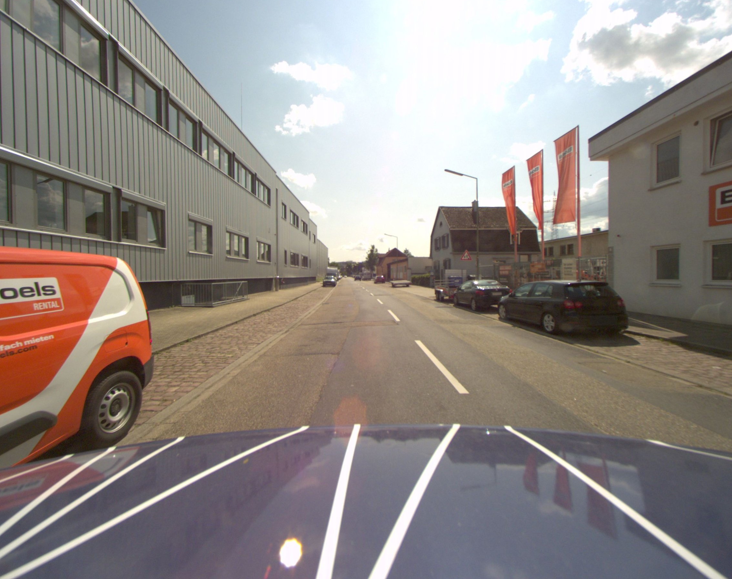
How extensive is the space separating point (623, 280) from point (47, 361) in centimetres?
1347

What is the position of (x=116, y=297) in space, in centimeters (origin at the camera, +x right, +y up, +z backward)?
(-257, -8, -295)

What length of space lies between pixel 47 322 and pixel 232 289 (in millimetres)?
13555

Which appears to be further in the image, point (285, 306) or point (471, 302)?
point (285, 306)

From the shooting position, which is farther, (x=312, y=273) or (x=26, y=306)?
(x=312, y=273)

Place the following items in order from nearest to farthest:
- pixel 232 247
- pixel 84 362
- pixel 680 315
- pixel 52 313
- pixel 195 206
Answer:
1. pixel 52 313
2. pixel 84 362
3. pixel 680 315
4. pixel 195 206
5. pixel 232 247

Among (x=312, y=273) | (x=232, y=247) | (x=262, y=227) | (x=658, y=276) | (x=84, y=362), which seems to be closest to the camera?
(x=84, y=362)

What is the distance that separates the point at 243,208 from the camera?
19.4 meters

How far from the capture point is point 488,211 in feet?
122

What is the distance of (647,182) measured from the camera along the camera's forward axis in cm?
903

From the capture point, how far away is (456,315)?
11.4 m

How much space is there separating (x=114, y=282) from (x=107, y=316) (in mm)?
380

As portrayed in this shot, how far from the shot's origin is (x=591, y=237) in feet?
123

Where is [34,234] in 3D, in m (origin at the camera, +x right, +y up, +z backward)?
(-8.30, 1.37, -7.05)

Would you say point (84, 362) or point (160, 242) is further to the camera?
point (160, 242)

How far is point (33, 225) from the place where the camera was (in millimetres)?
6996

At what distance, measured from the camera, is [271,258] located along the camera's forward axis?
82.9 ft

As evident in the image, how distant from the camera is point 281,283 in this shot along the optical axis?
96.9 feet

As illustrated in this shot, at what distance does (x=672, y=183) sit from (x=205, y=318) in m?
15.3

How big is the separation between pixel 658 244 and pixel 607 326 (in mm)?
3879

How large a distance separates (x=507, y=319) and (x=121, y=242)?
13460 mm

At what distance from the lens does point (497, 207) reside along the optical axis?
126ft

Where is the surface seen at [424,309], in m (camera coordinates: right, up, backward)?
(2.56, -0.85, -13.17)
